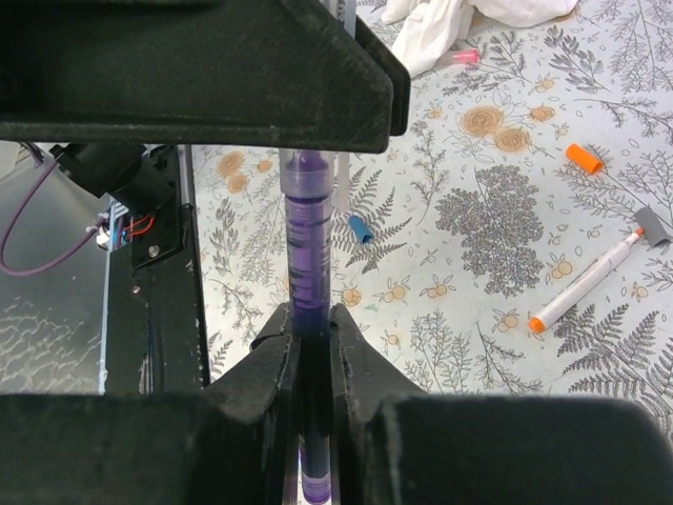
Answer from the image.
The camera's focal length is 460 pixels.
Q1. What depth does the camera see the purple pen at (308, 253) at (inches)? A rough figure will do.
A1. 4 in from the camera.

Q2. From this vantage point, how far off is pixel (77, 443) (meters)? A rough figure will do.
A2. About 0.03 m from the camera.

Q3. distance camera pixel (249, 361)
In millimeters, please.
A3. That's 95 mm.

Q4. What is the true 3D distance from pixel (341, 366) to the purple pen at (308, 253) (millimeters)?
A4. The distance is about 25 mm.

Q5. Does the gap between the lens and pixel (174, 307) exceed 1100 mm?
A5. no

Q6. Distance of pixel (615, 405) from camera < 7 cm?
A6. yes

